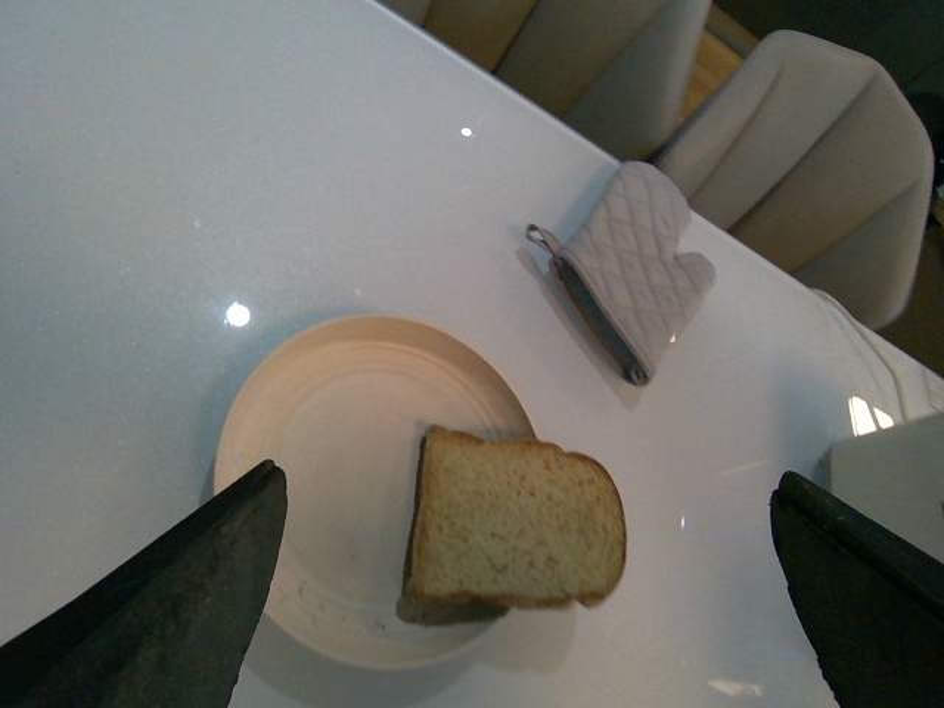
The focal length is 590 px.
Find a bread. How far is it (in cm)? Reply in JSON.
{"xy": [512, 519], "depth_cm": 36.7}
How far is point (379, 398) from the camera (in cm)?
40.8
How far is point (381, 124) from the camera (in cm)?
53.9
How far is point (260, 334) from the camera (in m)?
0.394
